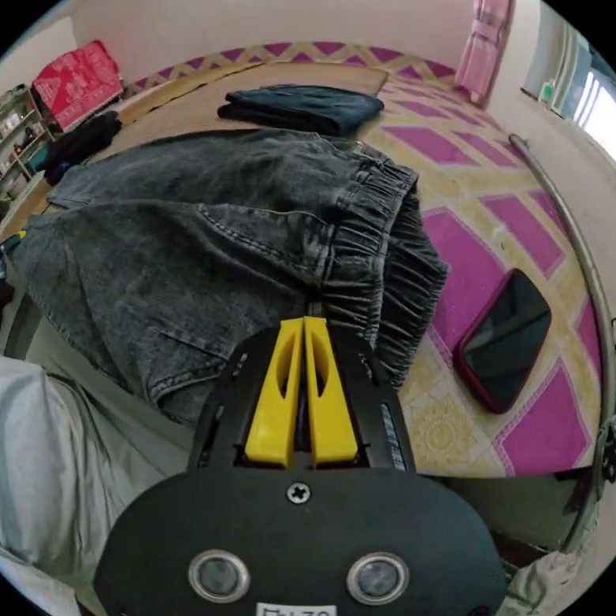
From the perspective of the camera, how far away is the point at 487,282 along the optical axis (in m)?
0.191

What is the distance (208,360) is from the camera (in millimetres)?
157

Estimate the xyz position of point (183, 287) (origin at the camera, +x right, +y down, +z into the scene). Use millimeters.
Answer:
(-115, -20, 187)

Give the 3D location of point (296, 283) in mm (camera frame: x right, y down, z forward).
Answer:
(-9, -20, 181)

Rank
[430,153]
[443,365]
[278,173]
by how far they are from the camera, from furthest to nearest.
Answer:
[430,153] > [278,173] > [443,365]

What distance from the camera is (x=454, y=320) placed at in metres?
0.173

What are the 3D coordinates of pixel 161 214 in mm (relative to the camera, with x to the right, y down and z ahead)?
(-168, -110, 214)

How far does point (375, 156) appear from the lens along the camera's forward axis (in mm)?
241

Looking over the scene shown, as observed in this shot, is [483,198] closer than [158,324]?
No

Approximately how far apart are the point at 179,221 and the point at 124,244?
8.9cm

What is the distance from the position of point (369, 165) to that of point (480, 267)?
0.551ft

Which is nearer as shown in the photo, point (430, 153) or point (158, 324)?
point (158, 324)

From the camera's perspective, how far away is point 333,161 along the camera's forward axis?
22.4 centimetres

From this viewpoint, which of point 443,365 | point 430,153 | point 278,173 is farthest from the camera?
point 430,153

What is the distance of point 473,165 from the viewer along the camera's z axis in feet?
1.010

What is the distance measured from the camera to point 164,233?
206 millimetres

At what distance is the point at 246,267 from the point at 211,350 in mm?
75

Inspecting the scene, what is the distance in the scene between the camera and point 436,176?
0.274 m

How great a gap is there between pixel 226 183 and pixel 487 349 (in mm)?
314

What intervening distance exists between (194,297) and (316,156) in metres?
0.204

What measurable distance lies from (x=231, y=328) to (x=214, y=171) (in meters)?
0.206

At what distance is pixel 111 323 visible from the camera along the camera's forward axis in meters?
0.165

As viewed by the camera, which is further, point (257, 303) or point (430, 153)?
point (430, 153)
